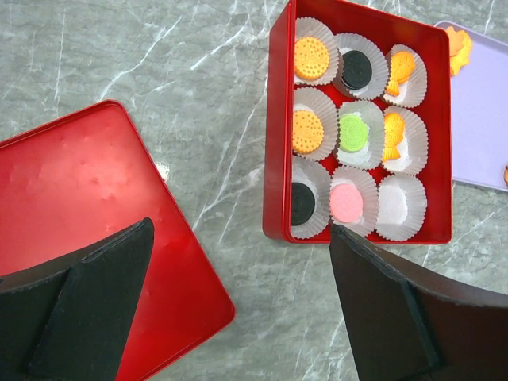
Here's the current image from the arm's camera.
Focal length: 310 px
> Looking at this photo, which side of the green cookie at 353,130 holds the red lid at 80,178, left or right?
left
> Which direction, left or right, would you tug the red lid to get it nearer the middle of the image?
right
